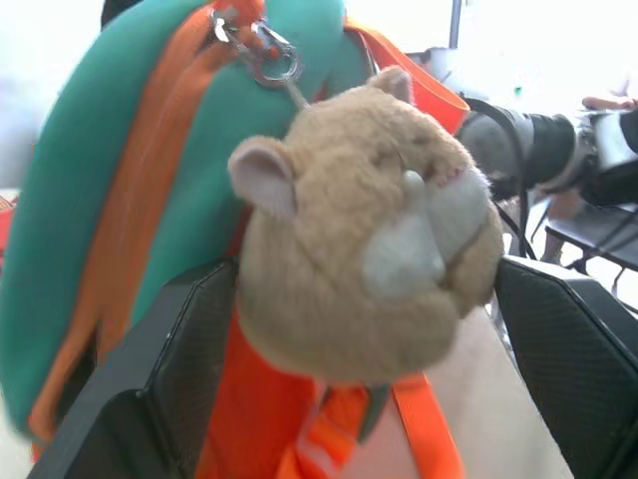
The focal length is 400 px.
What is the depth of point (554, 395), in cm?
7.3
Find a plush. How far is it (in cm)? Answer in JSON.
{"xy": [373, 246], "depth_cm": 8.5}
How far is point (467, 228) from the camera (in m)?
0.095
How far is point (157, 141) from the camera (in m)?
0.096
